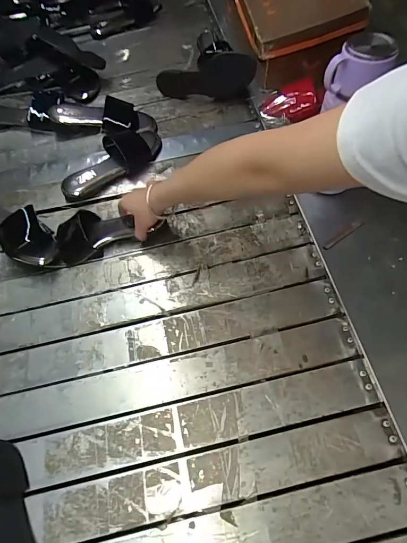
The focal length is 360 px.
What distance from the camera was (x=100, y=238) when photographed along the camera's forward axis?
2.090 ft

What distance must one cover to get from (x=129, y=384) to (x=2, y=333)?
230mm

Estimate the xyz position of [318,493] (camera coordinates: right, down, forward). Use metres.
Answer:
(0.139, 0.269, 0.437)

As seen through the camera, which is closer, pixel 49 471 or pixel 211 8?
pixel 49 471

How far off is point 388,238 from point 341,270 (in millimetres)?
98

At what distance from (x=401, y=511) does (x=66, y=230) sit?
25.17 inches

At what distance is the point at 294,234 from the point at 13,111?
718mm

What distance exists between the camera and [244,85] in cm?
77.2

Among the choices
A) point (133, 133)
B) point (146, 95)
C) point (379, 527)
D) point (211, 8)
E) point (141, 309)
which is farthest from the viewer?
point (211, 8)

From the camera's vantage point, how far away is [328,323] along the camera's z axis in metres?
0.545

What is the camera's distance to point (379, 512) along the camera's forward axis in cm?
42.2

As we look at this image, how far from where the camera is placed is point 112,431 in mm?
487

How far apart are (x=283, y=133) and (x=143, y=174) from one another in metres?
0.456

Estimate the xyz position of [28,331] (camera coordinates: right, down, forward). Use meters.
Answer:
(-0.279, 0.096, 0.576)

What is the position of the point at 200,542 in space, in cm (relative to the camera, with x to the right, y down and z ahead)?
(-0.3, 31.7, 42.2)

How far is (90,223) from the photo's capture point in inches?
25.38

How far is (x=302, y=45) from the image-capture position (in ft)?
2.311

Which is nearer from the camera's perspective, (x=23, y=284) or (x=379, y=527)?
(x=379, y=527)

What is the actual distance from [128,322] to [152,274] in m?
0.092

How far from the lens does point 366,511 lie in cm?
42.4

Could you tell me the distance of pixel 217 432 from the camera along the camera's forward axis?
0.481 m

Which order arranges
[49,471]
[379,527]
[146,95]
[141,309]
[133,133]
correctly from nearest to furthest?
[379,527] < [49,471] < [141,309] < [133,133] < [146,95]

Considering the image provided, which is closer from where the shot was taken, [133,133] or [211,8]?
[133,133]
